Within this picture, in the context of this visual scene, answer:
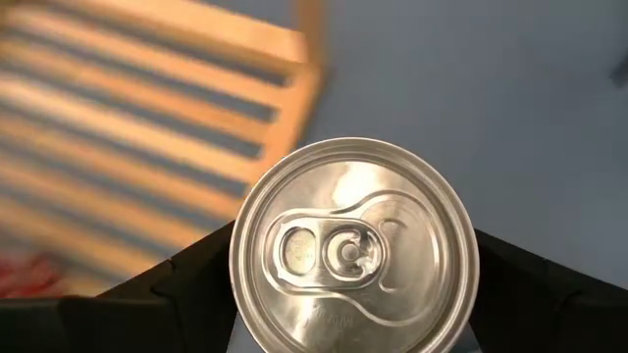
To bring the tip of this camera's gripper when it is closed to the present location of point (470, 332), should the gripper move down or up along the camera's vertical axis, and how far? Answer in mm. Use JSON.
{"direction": "down", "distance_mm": 74}

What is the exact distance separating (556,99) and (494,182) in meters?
0.076

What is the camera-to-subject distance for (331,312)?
0.076 metres

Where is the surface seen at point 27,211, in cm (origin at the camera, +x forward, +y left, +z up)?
(20.7, 19.0, -2.1)

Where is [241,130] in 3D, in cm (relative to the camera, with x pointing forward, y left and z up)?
(21.1, 5.0, 3.2)

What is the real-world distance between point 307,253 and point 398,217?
0.024 meters

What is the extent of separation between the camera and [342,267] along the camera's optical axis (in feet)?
0.255

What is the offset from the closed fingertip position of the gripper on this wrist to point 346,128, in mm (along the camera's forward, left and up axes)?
(108, -10, 54)

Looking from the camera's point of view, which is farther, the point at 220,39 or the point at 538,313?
the point at 220,39

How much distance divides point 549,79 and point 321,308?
23.8 cm

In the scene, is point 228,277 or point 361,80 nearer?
point 228,277

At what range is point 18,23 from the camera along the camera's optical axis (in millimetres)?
229

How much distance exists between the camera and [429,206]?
79 mm

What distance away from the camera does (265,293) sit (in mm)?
78

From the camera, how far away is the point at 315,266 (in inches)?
3.07

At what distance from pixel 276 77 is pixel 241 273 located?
0.167 m

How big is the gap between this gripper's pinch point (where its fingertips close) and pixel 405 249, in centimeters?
3.4

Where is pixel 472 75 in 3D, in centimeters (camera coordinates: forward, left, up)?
(22.1, -10.9, 7.3)

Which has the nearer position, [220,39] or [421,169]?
[421,169]

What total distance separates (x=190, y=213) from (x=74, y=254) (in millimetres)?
79

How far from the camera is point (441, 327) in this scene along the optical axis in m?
0.071

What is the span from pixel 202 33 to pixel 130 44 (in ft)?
0.203

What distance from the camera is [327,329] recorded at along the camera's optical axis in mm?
75

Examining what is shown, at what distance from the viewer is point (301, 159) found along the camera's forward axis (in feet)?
0.279

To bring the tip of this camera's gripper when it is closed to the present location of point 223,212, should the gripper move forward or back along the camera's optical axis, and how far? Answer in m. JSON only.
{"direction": "forward", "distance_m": 0.094}
